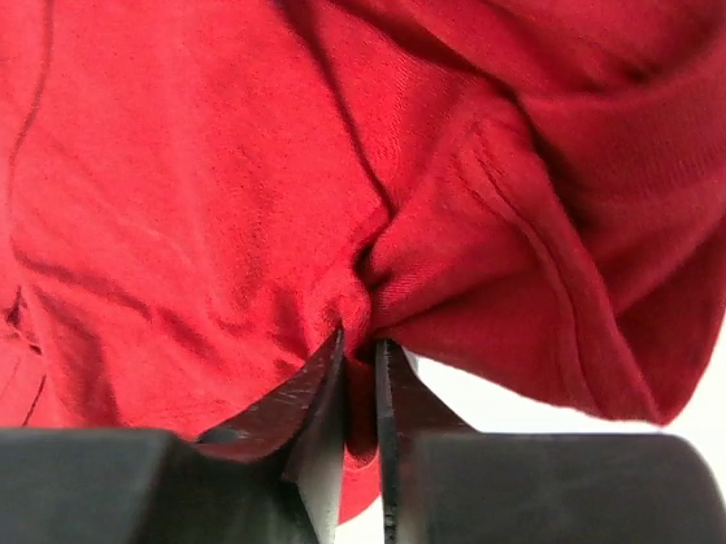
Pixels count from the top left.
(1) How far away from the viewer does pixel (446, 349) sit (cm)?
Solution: Estimated at 14.3 cm.
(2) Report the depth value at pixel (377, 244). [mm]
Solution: It's about 141 mm away.
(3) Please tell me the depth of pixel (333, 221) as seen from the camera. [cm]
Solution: 14.7 cm, roughly.
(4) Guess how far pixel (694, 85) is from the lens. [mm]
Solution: Around 106 mm.
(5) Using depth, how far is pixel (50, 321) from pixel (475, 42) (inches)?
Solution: Close to 8.0 in.
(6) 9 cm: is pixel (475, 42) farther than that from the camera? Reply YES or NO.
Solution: YES
